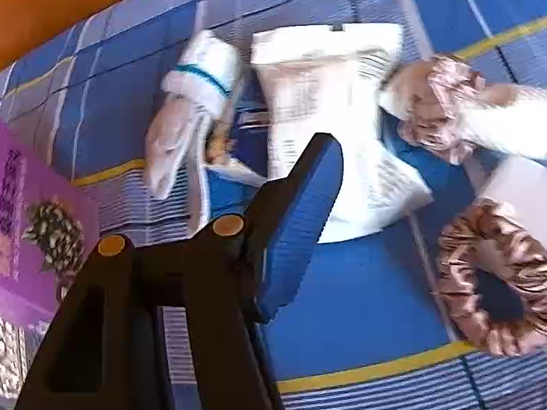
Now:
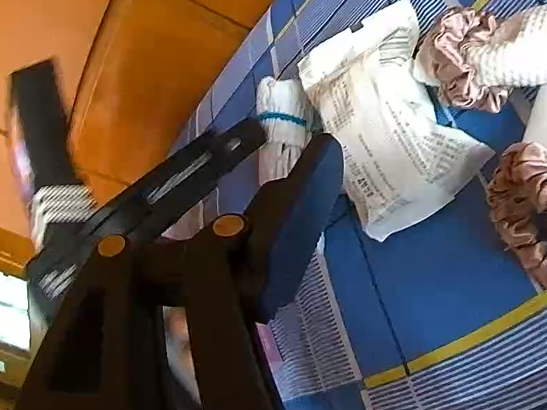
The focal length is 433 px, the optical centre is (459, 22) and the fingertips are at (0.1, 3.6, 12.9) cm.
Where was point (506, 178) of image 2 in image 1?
[473, 226]
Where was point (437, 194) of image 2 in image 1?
[368, 221]
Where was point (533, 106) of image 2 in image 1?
[494, 170]
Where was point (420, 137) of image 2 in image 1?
[375, 161]
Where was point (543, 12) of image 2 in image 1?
[532, 93]
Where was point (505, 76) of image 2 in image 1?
[482, 135]
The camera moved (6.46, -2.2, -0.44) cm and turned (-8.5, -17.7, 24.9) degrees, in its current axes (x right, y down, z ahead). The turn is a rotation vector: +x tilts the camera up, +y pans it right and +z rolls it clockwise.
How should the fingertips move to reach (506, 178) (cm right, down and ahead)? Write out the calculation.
Match in image 1: (473, 226)
Lens distortion: large, but it mostly cancels out here
Without the rotation = (473, 226) rotated by (8.5, 17.7, -24.9) degrees = (680, 113)
Disparity in x = 680 - 506 = 174 px
Pixels from centre = 680 - 459 = 221 px
Depth = (focal length * move right - pixels from centre * move ahead) / disparity = (433 * 6.46 - 221 * (-0.44)) / 174 = (2797.18 - (-97.24)) / 174 = 2894.42 / 174 = 16.6 cm
Right of the camera ≈ 1.9 cm
Down from the camera ≈ 6.3 cm
Offset = (right, down, depth) - fingertips = (1.9, 6.3, 16.6) - (0.1, 3.6, 12.9) = (1.8, 2.7, 3.7) cm
If I closed now, would that point be between the fingertips? no
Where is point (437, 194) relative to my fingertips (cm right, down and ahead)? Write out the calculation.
Match in image 1: (368, 221)
Lens distortion: large, but it mostly cancels out here
Without the rotation = (368, 221) rotated by (8.5, 17.7, -24.9) degrees = (575, 141)
Disparity in x = 575 - 437 = 138 px
Pixels from centre = 575 - 459 = 116 px
Depth = (focal length * move right - pixels from centre * move ahead) / disparity = (433 * 6.46 - 116 * (-0.44)) / 138 = (2797.18 - (-51.04)) / 138 = 2848.22 / 138 = 20.6 cm
Right of the camera ≈ -1.1 cm
Down from the camera ≈ 8.7 cm
Offset = (right, down, depth) - fingertips = (-1.1, 8.7, 20.6) - (0.1, 3.6, 12.9) = (-1.2, 5.1, 7.7) cm
If I closed now, would that point be between the fingertips? no
